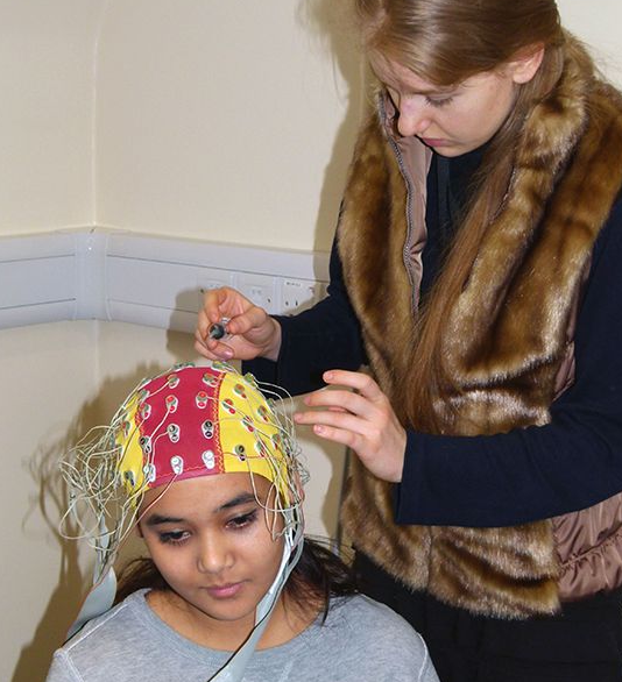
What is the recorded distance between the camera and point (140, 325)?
2.43 metres

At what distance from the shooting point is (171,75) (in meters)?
2.34

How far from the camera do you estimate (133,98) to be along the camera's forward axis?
7.92 feet

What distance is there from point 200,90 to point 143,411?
3.57ft

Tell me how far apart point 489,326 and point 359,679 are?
1.45ft

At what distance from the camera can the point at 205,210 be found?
2330mm

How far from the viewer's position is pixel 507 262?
4.61 ft

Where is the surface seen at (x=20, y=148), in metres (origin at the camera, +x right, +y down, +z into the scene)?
(-0.57, -0.38, 2.34)

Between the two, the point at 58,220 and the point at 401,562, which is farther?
the point at 58,220

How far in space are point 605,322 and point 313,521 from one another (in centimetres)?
103

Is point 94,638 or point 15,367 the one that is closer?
point 94,638

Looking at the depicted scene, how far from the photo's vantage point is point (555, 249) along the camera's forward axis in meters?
1.36

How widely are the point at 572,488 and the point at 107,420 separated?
1.44m

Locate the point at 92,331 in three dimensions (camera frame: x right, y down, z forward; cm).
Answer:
(-46, -2, 253)

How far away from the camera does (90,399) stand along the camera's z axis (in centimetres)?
254

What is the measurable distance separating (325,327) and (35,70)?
39.6 inches

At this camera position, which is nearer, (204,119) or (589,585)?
(589,585)

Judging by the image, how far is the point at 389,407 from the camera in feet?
4.30

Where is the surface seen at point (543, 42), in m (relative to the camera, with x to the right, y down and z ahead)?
(0.27, -0.35, 1.38)

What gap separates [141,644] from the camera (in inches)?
55.6

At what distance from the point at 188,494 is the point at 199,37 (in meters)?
1.21
